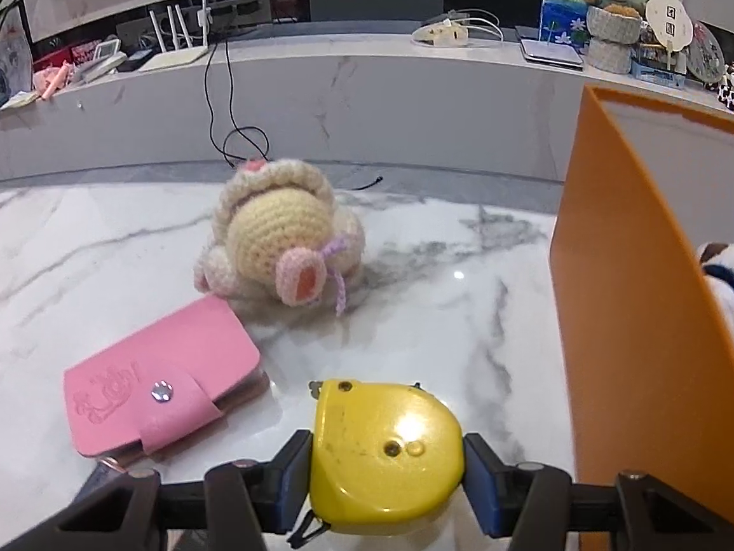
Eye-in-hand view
Question: Suppose the crocheted plush animal @ [282, 235] is to be moved into the pink card wallet @ [148, 390]'s column of the photo. Is the needed shift toward the left?
A. no B. yes
Answer: B

Question: From the camera's view, does putting your hand on the left side of the crocheted plush animal @ [282, 235] and pushing move the crocheted plush animal @ [282, 235] toward the pink card wallet @ [148, 390]?
A. yes B. no
Answer: B

Question: Suppose you tipped the photo onto its side so its top edge faced right. Which of the pink card wallet @ [148, 390] or the crocheted plush animal @ [282, 235] would sit nearer the left edge?
A. the pink card wallet B. the crocheted plush animal
Answer: A

Question: In OpenGL-style texture coordinates with v = 0 at the bottom of the image, which has the smaller v, the pink card wallet @ [148, 390] or the crocheted plush animal @ [282, 235]?
A. the pink card wallet B. the crocheted plush animal
Answer: A

